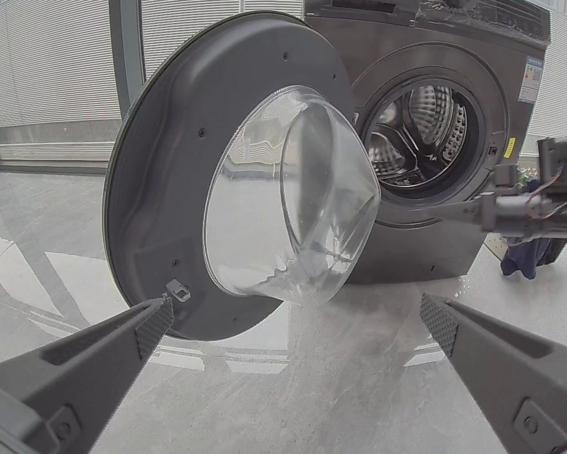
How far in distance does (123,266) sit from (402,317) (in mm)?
733

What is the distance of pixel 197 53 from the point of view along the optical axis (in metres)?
0.175

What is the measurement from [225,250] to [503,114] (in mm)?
665

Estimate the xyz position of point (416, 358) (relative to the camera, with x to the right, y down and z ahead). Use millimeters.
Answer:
(332, 351, 620)

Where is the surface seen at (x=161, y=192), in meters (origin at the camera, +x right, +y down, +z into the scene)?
(-0.097, -0.025, 0.199)

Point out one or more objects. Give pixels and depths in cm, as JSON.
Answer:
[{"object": "door", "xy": [179, 165], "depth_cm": 19.9}]

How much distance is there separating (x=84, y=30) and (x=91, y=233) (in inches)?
40.36

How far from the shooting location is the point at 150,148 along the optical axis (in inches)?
7.32

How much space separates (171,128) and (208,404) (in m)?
0.601

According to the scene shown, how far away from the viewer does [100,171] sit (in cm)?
134.5

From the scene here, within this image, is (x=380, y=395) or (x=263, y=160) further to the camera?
(x=380, y=395)

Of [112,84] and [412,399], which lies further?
[112,84]

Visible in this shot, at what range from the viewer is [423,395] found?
0.544 m

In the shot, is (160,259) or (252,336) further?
(252,336)

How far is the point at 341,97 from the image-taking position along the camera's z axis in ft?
1.236

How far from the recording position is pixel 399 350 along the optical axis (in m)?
0.646

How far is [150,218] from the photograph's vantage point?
203mm

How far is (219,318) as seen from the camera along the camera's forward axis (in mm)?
329
